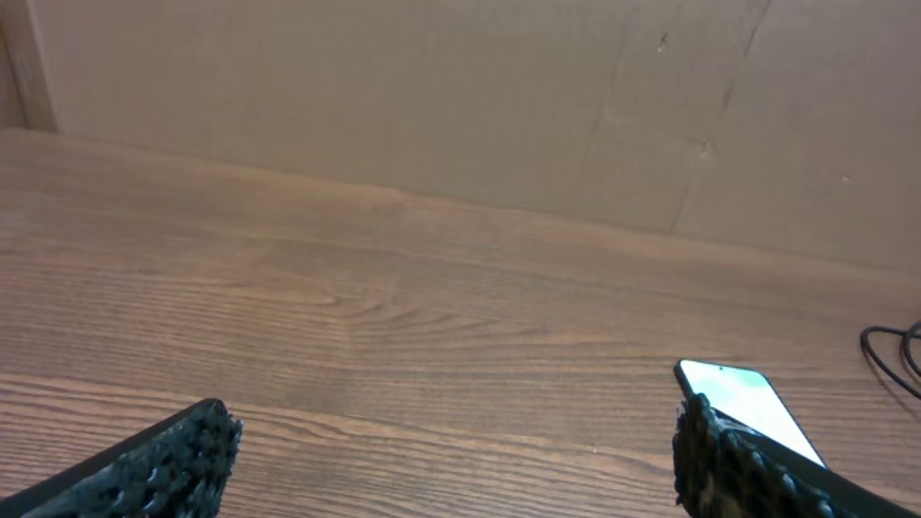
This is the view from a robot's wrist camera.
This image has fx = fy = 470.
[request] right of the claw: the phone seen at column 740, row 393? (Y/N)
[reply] Y
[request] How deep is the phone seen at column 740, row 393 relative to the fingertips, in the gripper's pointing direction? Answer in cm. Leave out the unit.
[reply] 20.9
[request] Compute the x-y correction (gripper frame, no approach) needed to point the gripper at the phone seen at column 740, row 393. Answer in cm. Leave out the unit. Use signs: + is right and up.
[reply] (21.8, -18.1)
